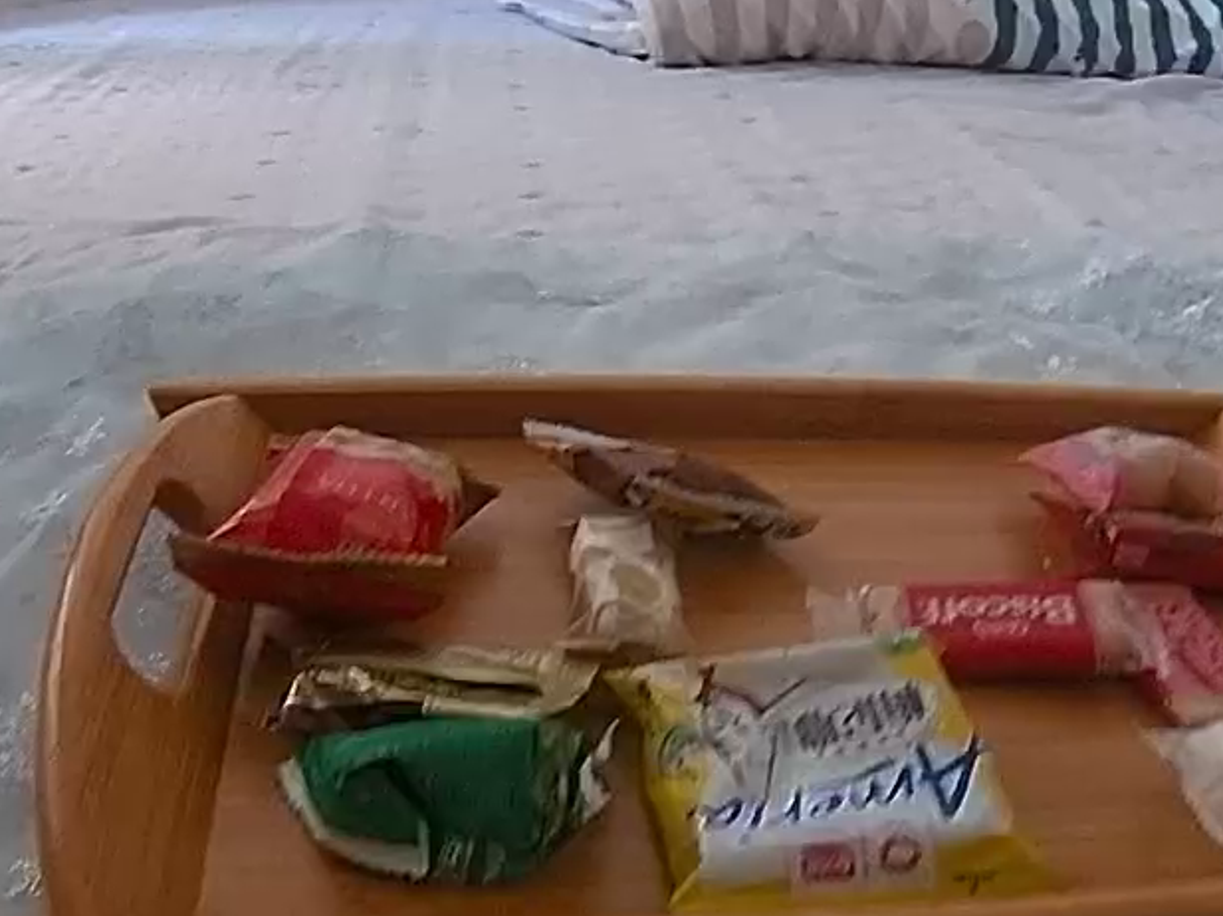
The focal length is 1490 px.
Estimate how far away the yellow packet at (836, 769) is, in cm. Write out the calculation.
Actual span ≈ 6.8 cm
Edge pixels: (649, 796), (985, 749)
Apparent span = sqrt((985 - 649)^2 + (796 - 749)^2) = 339 px
Depth = focal length * actual span / apparent span = 1490 * 6.8 / 339 = 29.9 cm
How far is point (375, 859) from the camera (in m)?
0.278
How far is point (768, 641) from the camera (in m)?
0.362
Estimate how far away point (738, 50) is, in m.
1.165
